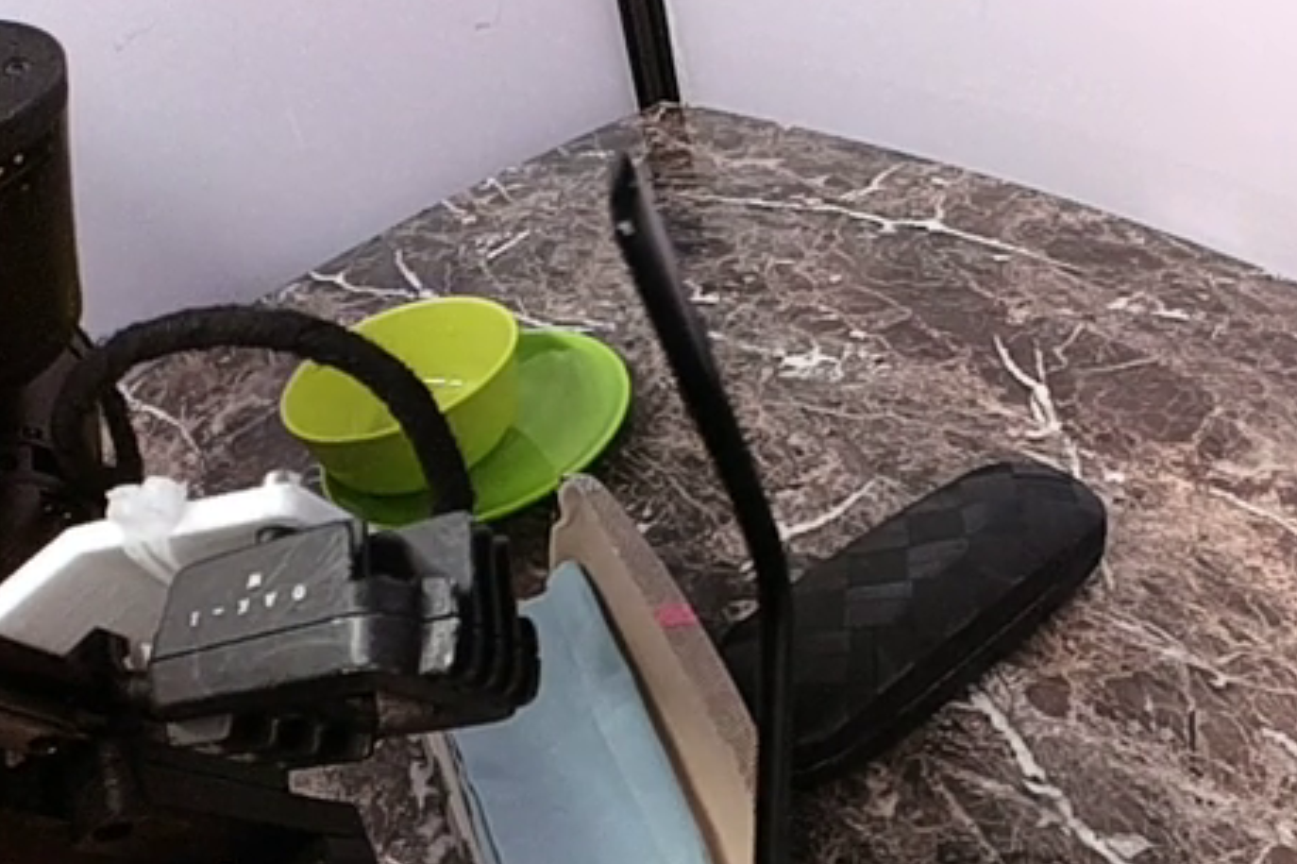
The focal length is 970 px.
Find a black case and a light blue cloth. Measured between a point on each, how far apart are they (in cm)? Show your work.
Black case: pixel (907, 616), depth ≈ 29.1 cm
Light blue cloth: pixel (593, 845), depth ≈ 27.4 cm
Offset across the image ≈ 11.5 cm
Depth offset = 29.1 - 27.4 = 1.7 cm
Distance = √(offset across the image² + depth offset²) = √(11.5² + 1.7²) = 11.6 cm
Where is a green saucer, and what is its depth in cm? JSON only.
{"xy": [573, 383], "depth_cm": 45.0}
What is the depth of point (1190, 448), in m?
0.386
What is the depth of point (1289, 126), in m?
0.450
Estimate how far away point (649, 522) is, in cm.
39.3
